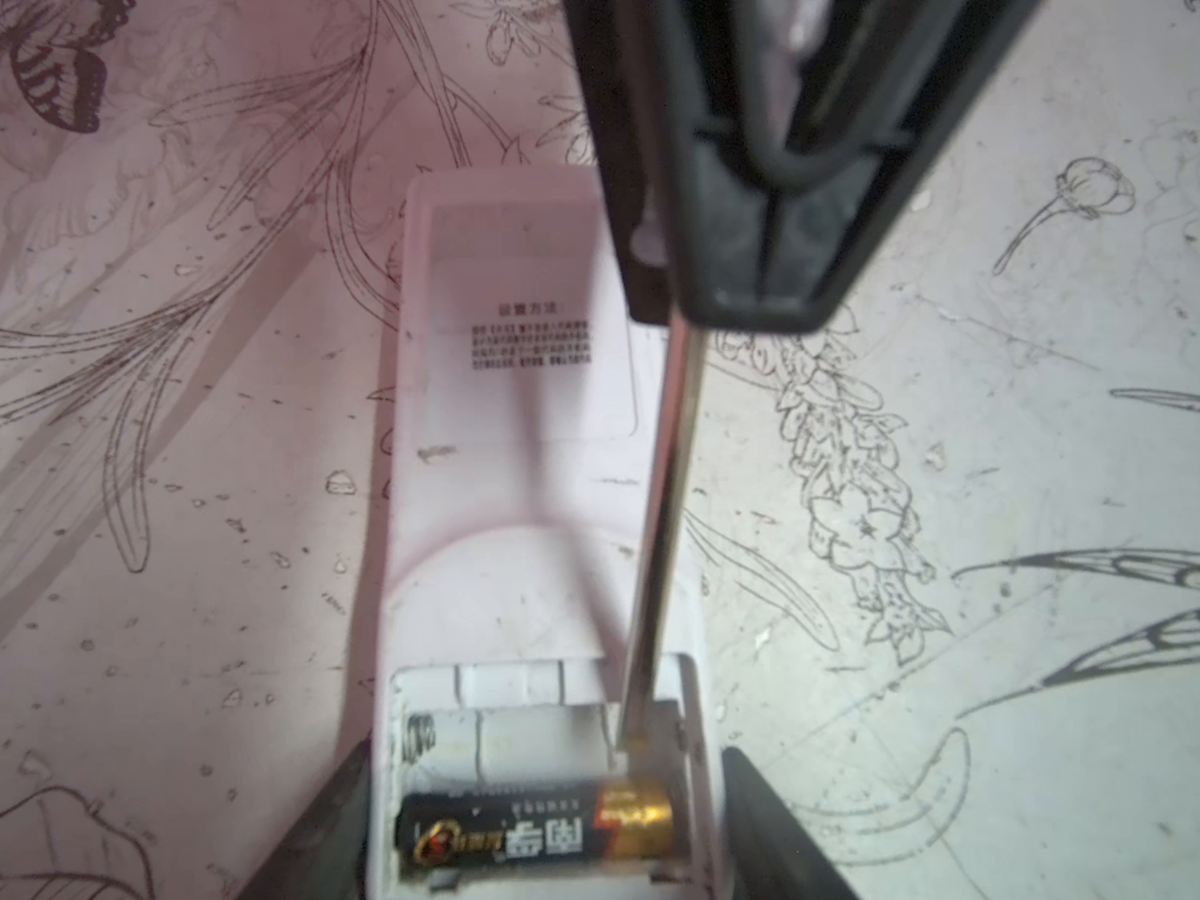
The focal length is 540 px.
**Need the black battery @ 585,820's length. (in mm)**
43

